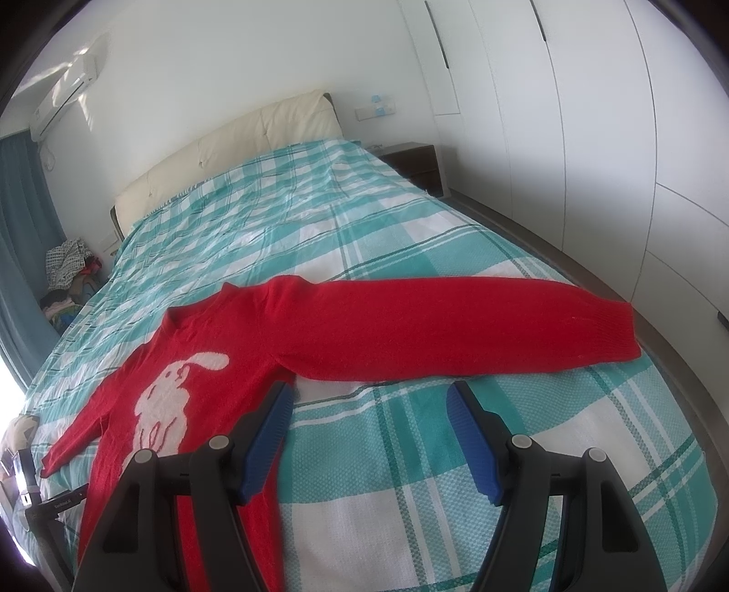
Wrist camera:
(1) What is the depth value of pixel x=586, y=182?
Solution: 66.4 centimetres from the camera.
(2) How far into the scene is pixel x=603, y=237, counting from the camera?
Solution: I'd say 68.8 centimetres.
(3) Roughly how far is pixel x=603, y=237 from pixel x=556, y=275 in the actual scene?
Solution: I get 78.8 centimetres.
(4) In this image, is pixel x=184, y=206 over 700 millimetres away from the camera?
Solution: yes
